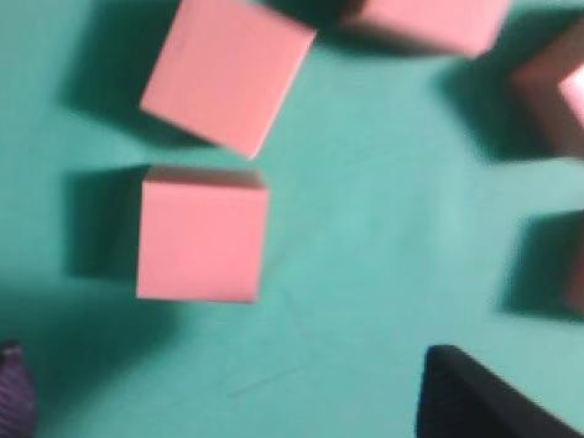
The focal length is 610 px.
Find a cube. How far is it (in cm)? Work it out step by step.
Location: (203, 235)
Edges: (138, 230), (264, 240)
Size in pixels = sqrt((264 - 138)^2 + (240 - 230)^2) = 126 px
Actual size ≈ 3.3 cm
Distance = focal length * actual size / size in pixels = 610 * 3.3 / 126 = 16.0 cm
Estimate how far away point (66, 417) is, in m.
0.20
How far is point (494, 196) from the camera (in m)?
0.19
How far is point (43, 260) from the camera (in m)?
0.19
